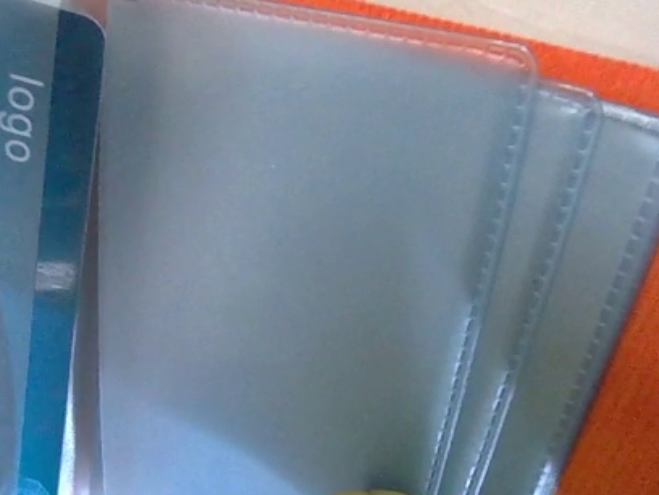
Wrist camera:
[request] Under 5 cm from the camera, the point at (x=453, y=346)? (yes/no)
[reply] no
[request] Camera-to-point at (x=543, y=156) range, in centimetres? Digits only.
[reply] 7.2
[request] The point at (x=79, y=460) and the point at (x=512, y=269): which of them is farther from the lens?
[reply] point at (x=79, y=460)
